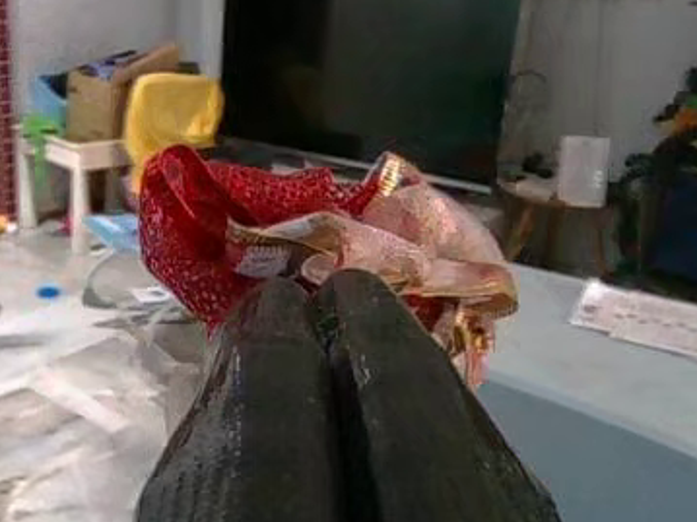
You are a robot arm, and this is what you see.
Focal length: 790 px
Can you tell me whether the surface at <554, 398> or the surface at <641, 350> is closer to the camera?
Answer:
The surface at <554, 398>.
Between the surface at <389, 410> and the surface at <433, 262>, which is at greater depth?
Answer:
The surface at <433, 262>.
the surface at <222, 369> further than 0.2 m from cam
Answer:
No.
